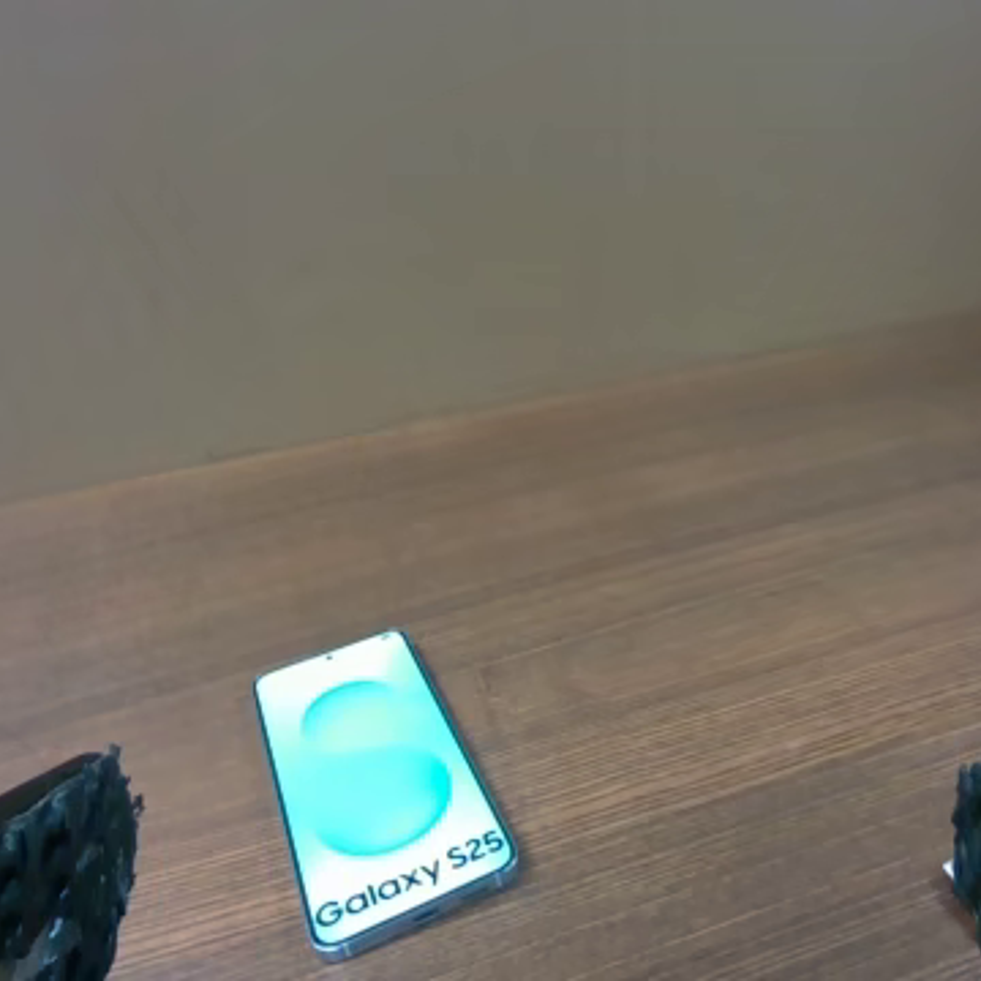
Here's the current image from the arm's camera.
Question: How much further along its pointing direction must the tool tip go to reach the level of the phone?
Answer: 14.5 centimeters.

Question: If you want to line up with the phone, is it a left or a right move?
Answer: Left.

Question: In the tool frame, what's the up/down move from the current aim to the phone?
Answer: Down 16.6 centimeters.

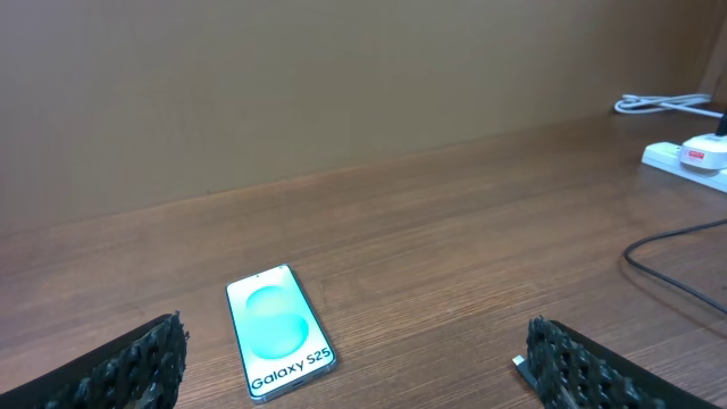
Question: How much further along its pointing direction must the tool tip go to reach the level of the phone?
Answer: 14.7 centimeters.

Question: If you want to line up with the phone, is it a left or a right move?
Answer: Left.

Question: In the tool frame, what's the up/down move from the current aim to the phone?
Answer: Down 16.7 centimeters.

